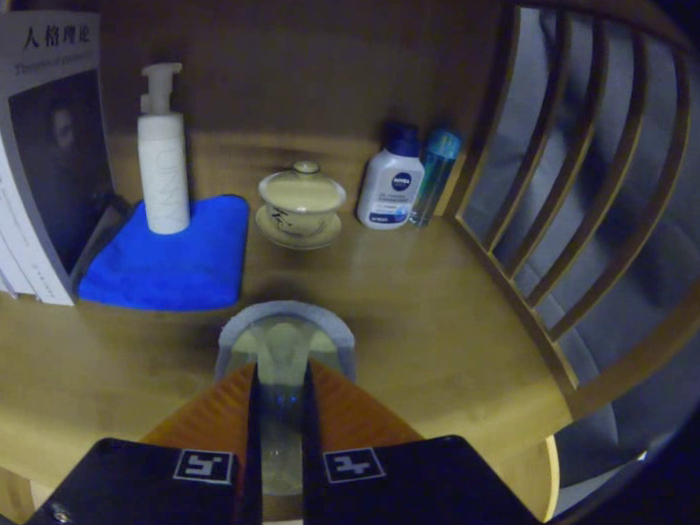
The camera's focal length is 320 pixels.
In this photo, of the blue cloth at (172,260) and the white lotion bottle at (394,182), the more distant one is the white lotion bottle.
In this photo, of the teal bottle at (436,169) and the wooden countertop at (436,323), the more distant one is the teal bottle.
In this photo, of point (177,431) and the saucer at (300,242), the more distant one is the saucer at (300,242).
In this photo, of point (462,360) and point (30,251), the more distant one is point (462,360).
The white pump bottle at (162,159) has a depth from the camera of 22.8 cm.
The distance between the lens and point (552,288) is 25.8 cm.
